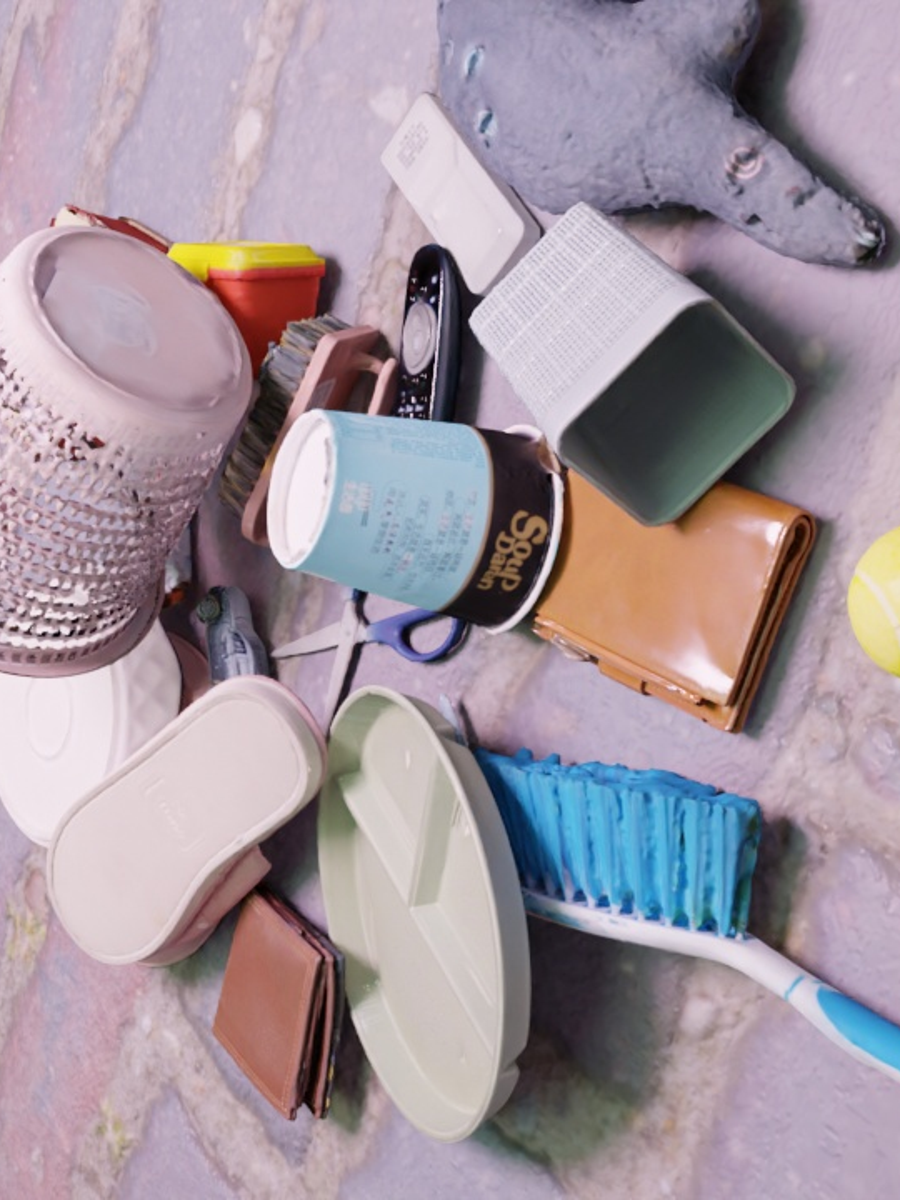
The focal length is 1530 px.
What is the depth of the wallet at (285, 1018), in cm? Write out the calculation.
Edges: (292, 908), (265, 1100)
Physical span ≈ 11.4 cm
Span in pixels = √((292 - 265)² + (1100 - 908)²) = 194 px
Depth = focal length · physical span / span in pixels = 1530 · 11.4 / 194 = 89.9 cm
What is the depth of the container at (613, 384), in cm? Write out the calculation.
Edges: (519, 261), (728, 470)
Physical span ≈ 13.3 cm
Span in pixels = √((728 - 519)² + (470 - 261)²) = 296 px
Depth = focal length · physical span / span in pixels = 1530 · 13.3 / 296 = 68.7 cm
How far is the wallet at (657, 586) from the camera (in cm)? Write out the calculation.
Edges: (565, 479), (803, 570)
Physical span ≈ 11.9 cm
Span in pixels = √((803 - 565)² + (570 - 479)²) = 255 px
Depth = focal length · physical span / span in pixels = 1530 · 11.9 / 255 = 71.4 cm
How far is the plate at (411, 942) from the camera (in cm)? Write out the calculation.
Edges: (385, 687), (460, 1140)
Physical span ≈ 23.4 cm
Span in pixels = √((460 - 385)² + (1140 - 687)²) = 459 px
Depth = focal length · physical span / span in pixels = 1530 · 23.4 / 459 = 78.0 cm
